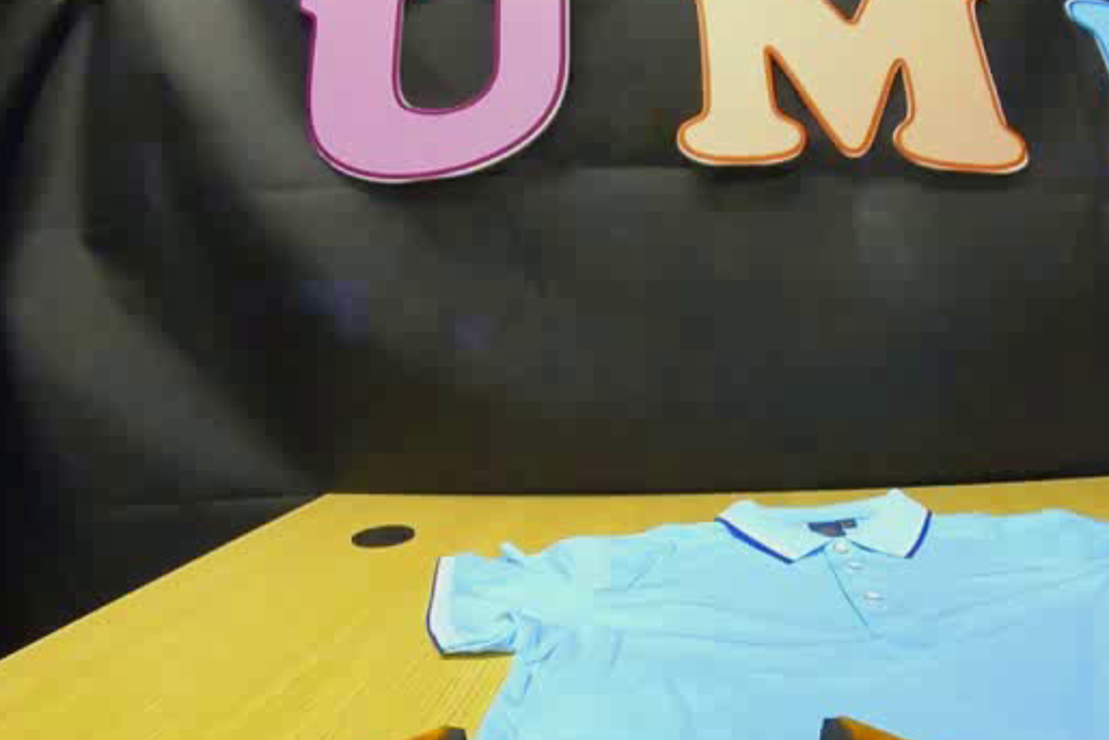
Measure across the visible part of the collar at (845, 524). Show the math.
Actual size ≈ 15.1 cm
Endpoints: (728, 527), (928, 523)
Apparent size = √((928 - 728)² + (527 - 523)²) = 200 px
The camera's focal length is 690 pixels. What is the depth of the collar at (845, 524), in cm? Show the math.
Distance = focal length × actual size / apparent size = 690 × 15.1 / 200 = 52.1 cm
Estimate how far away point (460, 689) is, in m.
0.288
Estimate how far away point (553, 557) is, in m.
0.475
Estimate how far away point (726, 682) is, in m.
0.281
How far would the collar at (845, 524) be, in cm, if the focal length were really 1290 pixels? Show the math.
Distance = focal length × actual size / apparent size = 1290 × 15.1 / 200 = 97.4 cm
